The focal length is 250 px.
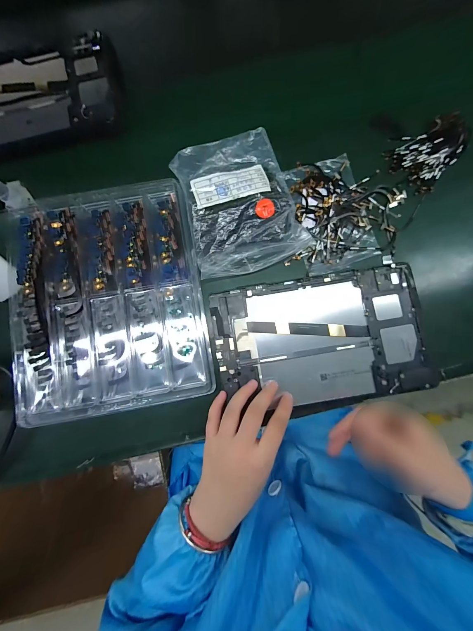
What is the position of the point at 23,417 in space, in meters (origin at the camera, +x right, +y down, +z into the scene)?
(-0.237, 0.114, 0.283)

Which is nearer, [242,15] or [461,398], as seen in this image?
[242,15]

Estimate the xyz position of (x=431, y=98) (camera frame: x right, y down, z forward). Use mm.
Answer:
(502, -556, 653)

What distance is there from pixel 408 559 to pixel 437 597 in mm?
30

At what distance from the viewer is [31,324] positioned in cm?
30.0

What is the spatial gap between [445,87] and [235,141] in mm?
671

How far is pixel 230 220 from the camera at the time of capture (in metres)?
0.326

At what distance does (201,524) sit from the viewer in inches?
9.79

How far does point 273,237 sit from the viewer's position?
1.047ft

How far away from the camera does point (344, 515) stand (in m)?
0.270

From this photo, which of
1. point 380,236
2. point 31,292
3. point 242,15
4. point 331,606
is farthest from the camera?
point 242,15

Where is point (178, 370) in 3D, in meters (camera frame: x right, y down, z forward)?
(-0.069, 0.065, 0.301)

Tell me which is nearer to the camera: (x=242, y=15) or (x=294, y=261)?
(x=294, y=261)

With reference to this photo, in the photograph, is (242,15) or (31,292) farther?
(242,15)

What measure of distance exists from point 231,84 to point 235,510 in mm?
1056

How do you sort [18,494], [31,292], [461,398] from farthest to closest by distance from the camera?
1. [461,398]
2. [18,494]
3. [31,292]

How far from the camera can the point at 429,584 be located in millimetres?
194

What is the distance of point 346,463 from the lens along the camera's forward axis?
0.353 m

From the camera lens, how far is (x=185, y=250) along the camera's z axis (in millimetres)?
327

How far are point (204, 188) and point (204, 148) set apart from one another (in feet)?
0.203

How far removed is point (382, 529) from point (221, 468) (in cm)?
16.8

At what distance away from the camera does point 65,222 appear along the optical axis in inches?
12.69

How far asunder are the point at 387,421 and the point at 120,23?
93.1cm
